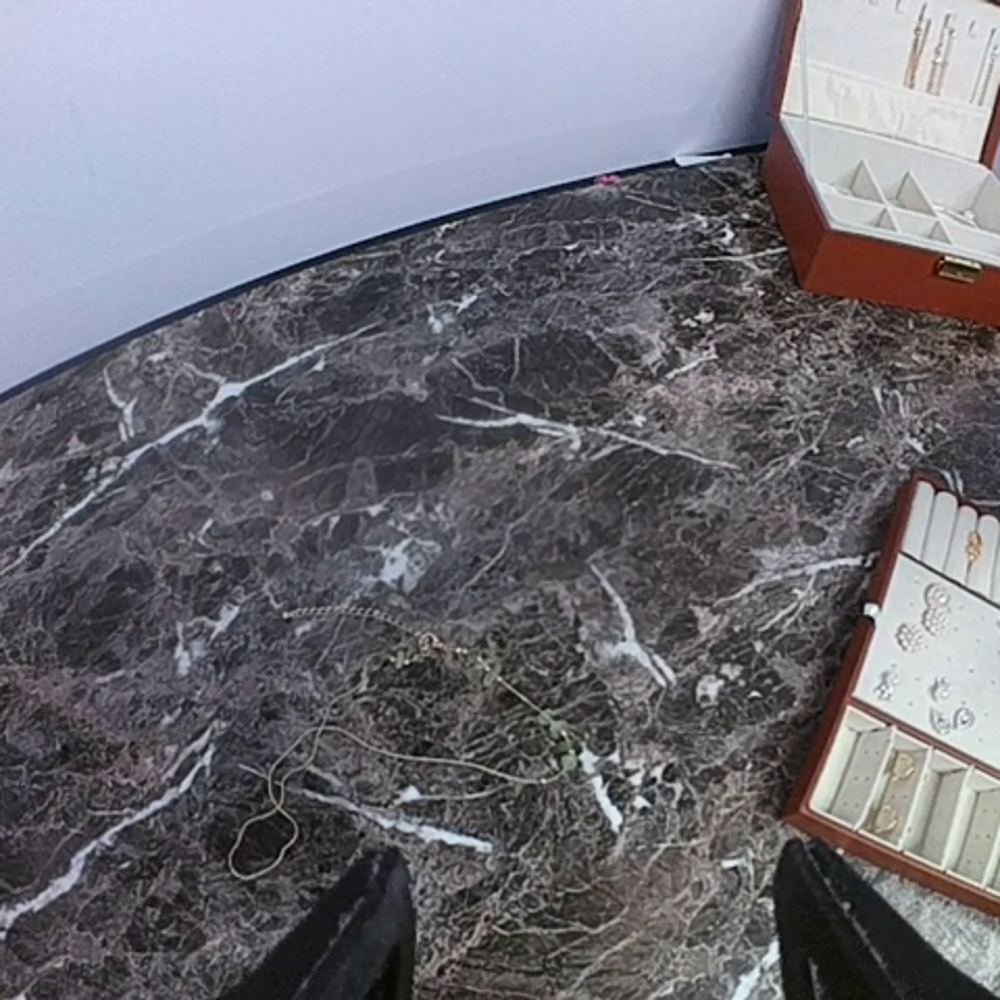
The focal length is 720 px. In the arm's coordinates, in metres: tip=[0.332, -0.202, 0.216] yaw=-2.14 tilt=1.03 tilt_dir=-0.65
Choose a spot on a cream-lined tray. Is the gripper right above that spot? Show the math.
Cream-lined tray: at (953, 759)
Spot straight below the gripper: (530, 919)
Error right in the image ≈ 0.194 m
Error up in the image ≈ 0.058 m
Image right, in the arm's axes = (cos(yaw), sin(yaw)) = (cos(-2.14), sin(-2.14)) = (-0.539, -0.842)
Image up, in the arm's axes = (-sin(yaw), cos(yaw)) = (0.842, -0.539)
Move = error right · image right + error up · image up = 0.194 · (-0.539, -0.842) + 0.058 · (0.842, -0.539) = (-0.056, -0.195) m
Goal = tip + move = (0.332, -0.202) + (-0.056, -0.195) = (0.276, -0.397) m
Length of the move = √((-0.056)² + (-0.195)²) = 0.203 m
Lined up (within 0.02 m)? 0.203 ≥ 0.02, so no
